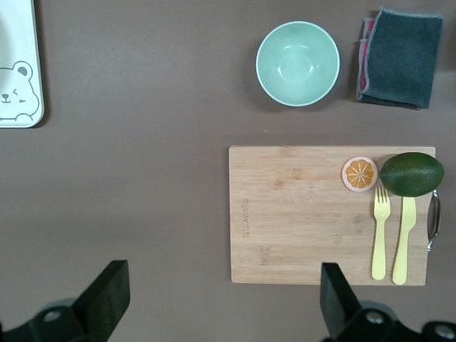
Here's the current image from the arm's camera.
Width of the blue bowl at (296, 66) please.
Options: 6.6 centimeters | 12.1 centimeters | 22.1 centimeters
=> 12.1 centimeters
